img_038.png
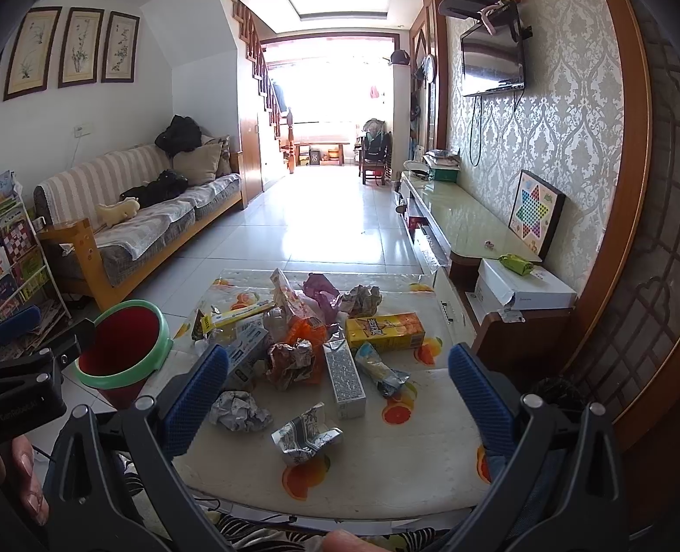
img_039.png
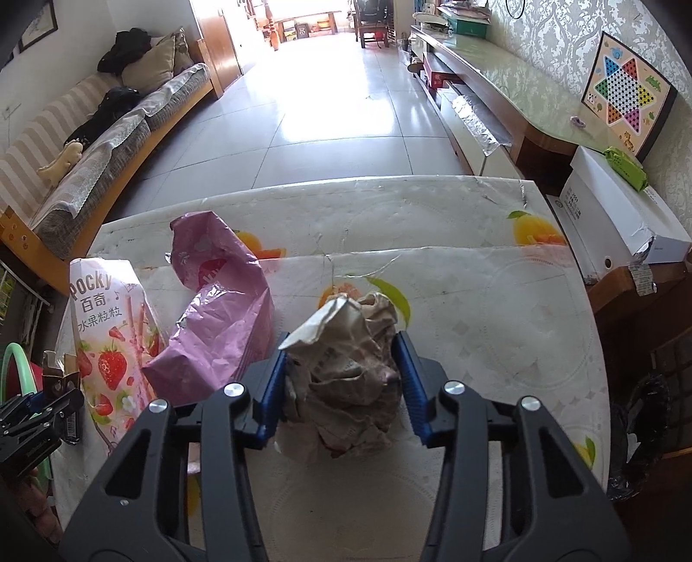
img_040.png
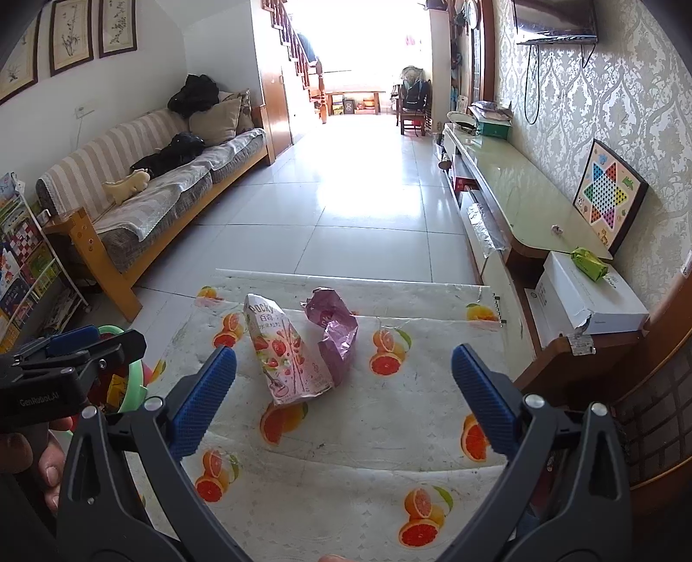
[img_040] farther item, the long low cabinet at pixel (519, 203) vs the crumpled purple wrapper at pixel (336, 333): the long low cabinet
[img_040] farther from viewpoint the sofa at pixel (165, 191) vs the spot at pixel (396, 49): the spot at pixel (396, 49)
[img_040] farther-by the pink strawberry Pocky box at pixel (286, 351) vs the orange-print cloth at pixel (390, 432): 5 cm
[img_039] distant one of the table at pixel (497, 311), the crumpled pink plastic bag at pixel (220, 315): the table
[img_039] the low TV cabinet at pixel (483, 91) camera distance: 52 cm
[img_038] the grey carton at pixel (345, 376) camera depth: 34 cm
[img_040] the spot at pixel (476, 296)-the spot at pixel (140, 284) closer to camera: the spot at pixel (476, 296)
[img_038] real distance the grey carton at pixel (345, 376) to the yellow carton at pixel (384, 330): 12 cm
